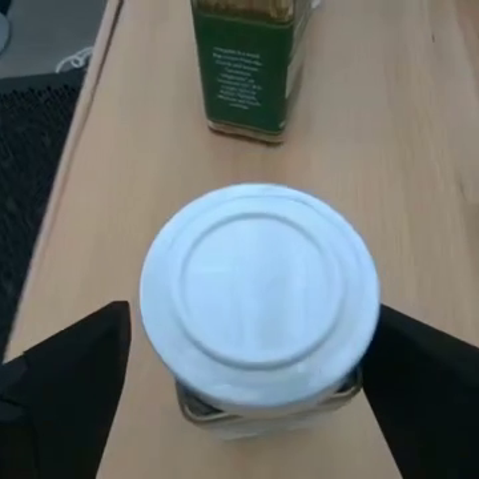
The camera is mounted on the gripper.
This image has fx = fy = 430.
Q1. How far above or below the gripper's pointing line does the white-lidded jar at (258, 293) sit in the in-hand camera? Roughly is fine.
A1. Looks like 2 cm up.

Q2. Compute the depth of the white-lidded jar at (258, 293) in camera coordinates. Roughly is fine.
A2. It's 8 cm away.

